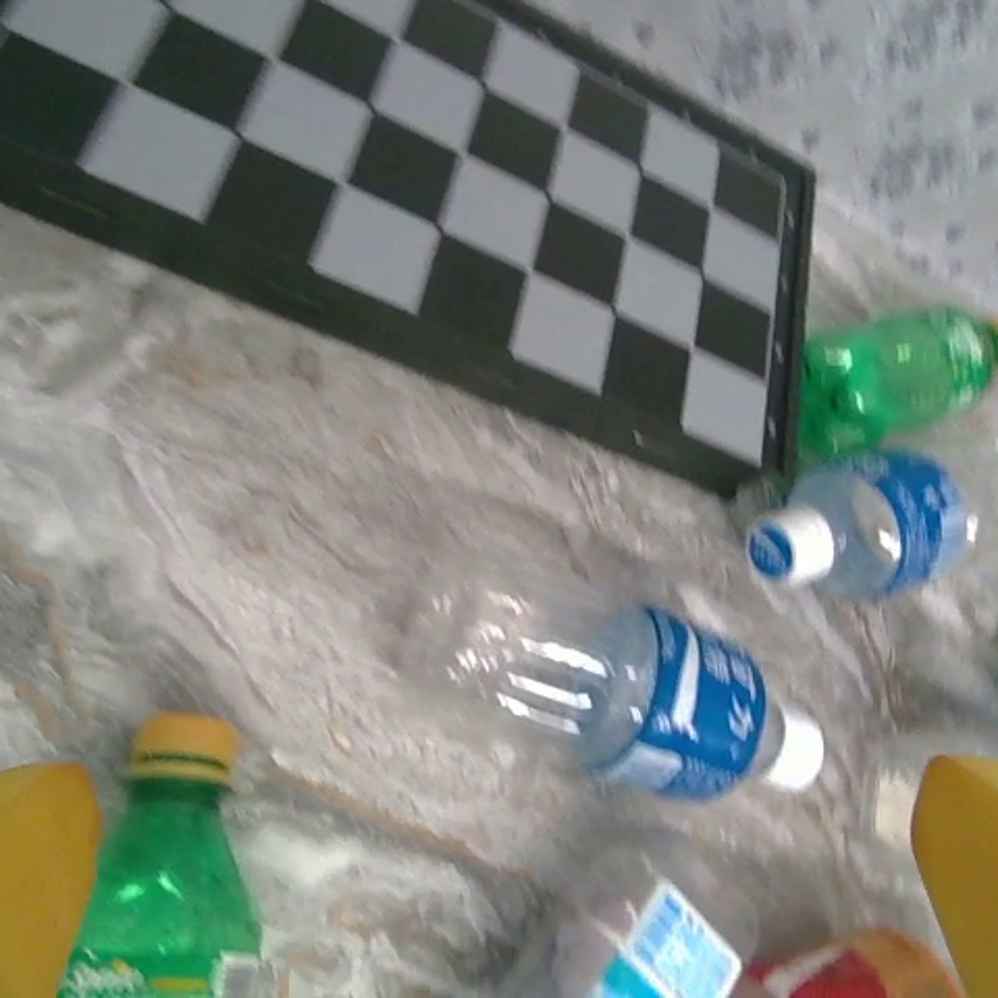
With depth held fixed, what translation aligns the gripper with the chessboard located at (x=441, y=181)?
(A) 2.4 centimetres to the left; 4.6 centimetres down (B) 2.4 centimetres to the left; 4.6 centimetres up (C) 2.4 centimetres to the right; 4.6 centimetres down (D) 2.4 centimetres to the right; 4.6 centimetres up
(B)
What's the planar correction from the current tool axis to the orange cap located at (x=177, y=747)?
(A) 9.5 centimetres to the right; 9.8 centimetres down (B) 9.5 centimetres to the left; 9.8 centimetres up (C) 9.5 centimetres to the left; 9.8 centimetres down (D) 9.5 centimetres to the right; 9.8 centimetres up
(C)
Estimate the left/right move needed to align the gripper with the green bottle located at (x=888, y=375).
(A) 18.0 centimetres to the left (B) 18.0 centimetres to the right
(B)
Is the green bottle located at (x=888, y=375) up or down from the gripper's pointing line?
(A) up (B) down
(B)
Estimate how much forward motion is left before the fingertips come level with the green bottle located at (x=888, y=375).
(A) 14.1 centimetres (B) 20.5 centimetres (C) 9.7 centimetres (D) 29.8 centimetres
(D)
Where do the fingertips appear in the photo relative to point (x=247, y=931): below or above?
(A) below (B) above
(B)
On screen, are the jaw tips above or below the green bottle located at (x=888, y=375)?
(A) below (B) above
(A)
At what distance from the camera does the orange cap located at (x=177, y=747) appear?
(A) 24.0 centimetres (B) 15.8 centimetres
(A)
